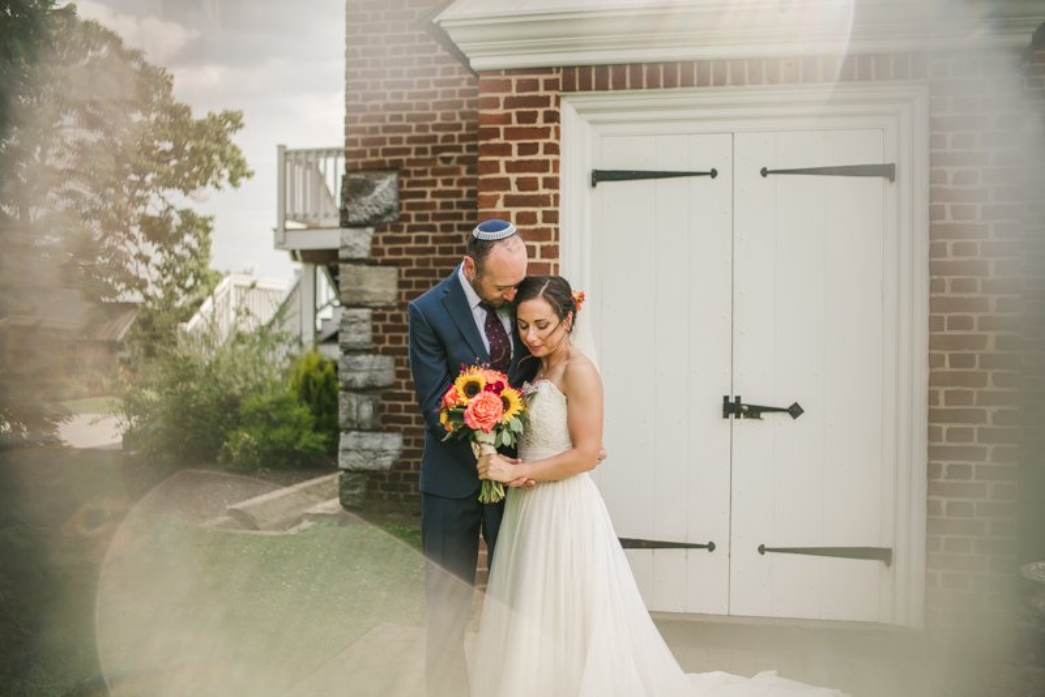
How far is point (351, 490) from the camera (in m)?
6.281
